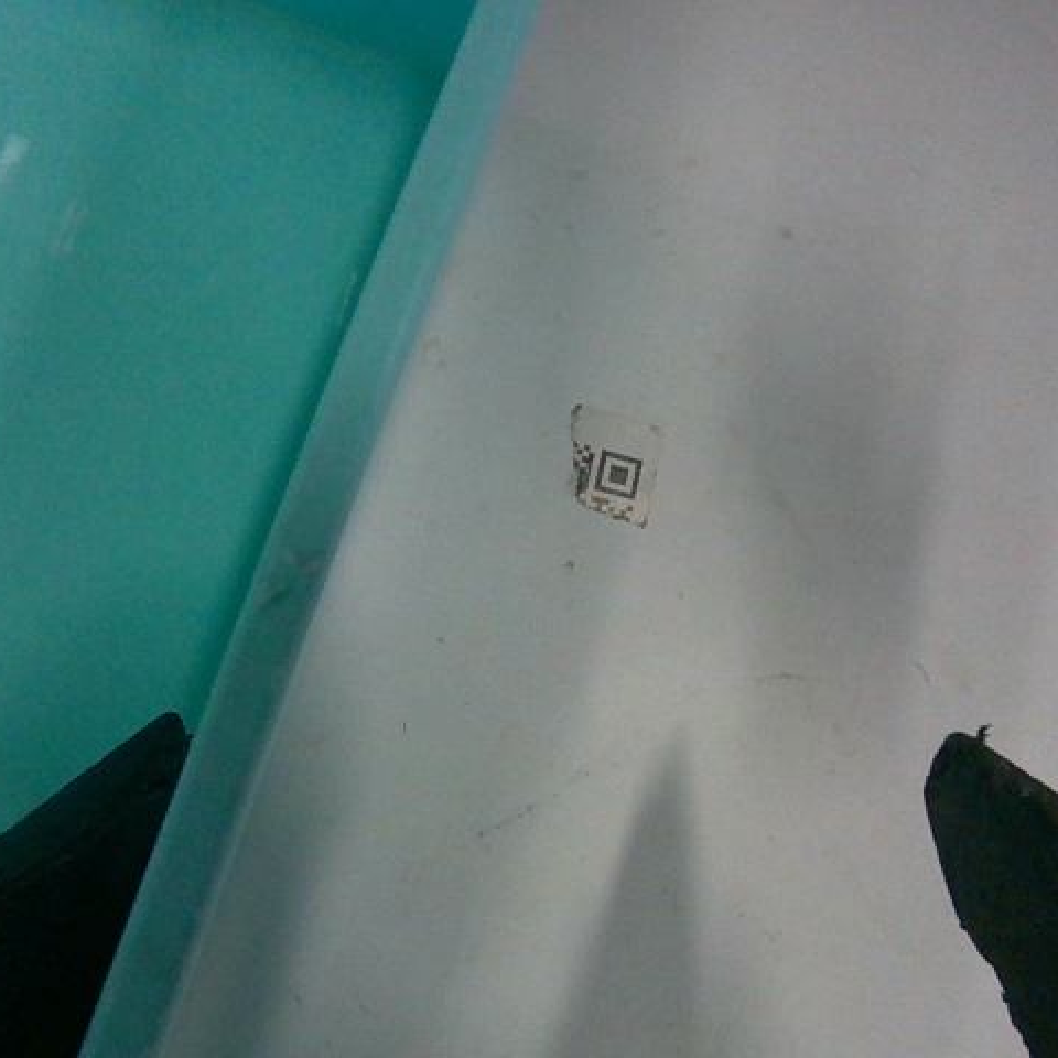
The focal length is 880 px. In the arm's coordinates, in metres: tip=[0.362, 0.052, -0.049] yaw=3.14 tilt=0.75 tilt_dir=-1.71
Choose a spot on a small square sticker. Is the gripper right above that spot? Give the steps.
Small square sticker: at (613, 468)
Spot straight below the gripper: (501, 745)
Error right in the picture ≈ 0.019 m
Error up in the picture ≈ 0.049 m
Picture right, in the arm's axes = (cos(yaw), sin(yaw)) = (cos(3.14), sin(3.14)) = (-1.000, 0.002)
Picture up, in the arm's axes = (-sin(yaw), cos(yaw)) = (-0.002, -1.000)
Move = error right × picture right + error up × picture up = 0.019 × (-1.000, 0.002) + 0.049 × (-0.002, -1.000) = (-0.019, -0.049) m
New position = tip + move = (0.362, 0.052) + (-0.019, -0.049) = (0.343, 0.003) m
Length of the move = √((-0.019)² + (-0.049)²) = 0.053 m
Lined up (within 0.02 m)? 0.053 ≥ 0.02, so no
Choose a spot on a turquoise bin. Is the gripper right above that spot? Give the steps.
Turquoise bin: at (49, 397)
Spot straight below the gripper: (501, 745)
Error right in the picture ≈ -0.077 m
Error up in the picture ≈ 0.056 m
Picture right, in the arm's axes = (cos(yaw), sin(yaw)) = (cos(3.14), sin(3.14)) = (-1.000, 0.002)
Picture up, in the arm's axes = (-sin(yaw), cos(yaw)) = (-0.002, -1.000)
Move = error right × picture right + error up × picture up = -0.077 × (-1.000, 0.002) + 0.056 × (-0.002, -1.000) = (0.077, -0.056) m
New position = tip + move = (0.362, 0.052) + (0.077, -0.056) = (0.439, -0.004) m
Length of the move = √(0.077² + (-0.056)²) = 0.095 m
Lined up (within 0.02 m)? 0.095 ≥ 0.02, so no
